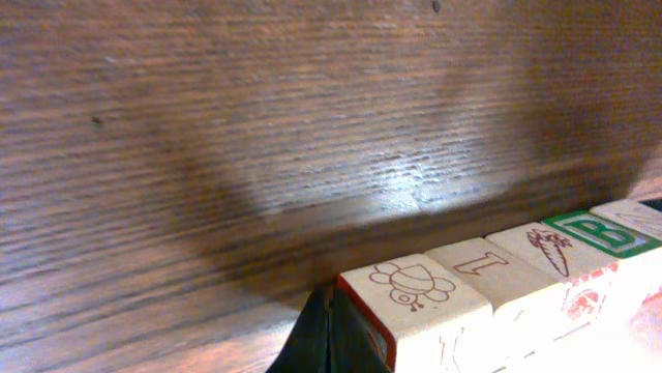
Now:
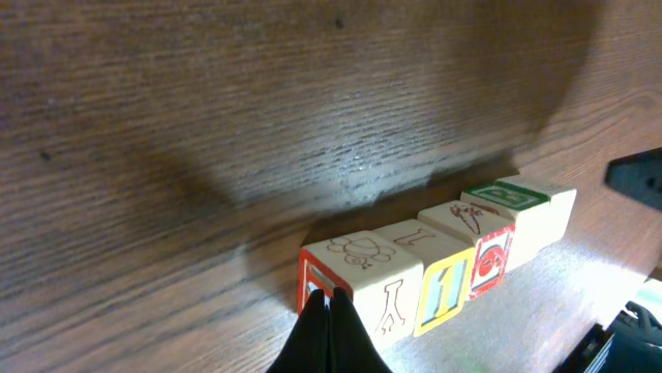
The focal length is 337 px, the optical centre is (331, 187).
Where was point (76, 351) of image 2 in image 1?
[102, 345]
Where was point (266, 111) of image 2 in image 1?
[341, 99]
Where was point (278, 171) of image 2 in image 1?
[345, 171]
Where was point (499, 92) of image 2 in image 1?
[606, 110]
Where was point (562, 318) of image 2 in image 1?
out of view
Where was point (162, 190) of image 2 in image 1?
[216, 176]
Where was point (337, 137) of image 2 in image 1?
[416, 140]
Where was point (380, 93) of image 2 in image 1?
[470, 95]
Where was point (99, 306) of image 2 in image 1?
[133, 298]
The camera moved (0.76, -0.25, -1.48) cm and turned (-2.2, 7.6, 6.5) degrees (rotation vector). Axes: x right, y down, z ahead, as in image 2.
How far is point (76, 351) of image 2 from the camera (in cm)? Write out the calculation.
Same point in image 1: (102, 345)
Lens distortion: small
Without the rotation = (102, 345) rotated by (2.2, -7.6, -6.5) degrees = (57, 374)
Parallax in y = 374 − 351 = 23 px
Pixels from centre = 374 − 187 = 187 px
Depth = (focal length × move down − pixels from centre × move ahead) ÷ parallax = (337 × (-0.25) − 187 × (-1.48)) ÷ 23 = (-84.25 − (-276.76)) ÷ 23 = 192.51 ÷ 23 = 8.4 cm
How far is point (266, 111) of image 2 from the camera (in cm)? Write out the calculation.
Same point in image 1: (341, 99)
Lens distortion: small
Without the rotation = (341, 99) rotated by (2.2, -7.6, -6.5) degrees = (285, 86)
Parallax in y = 86 − 111 = -25 px
Pixels from centre = 86 − 187 = -101 px
Depth = (focal length × move down − pixels from centre × move ahead) ÷ parallax = (337 × (-0.25) − (-101) × (-1.48)) ÷ (-25) = (-84.25 − 149.48) ÷ (-25) = -233.73 ÷ (-25) = 9.3 cm
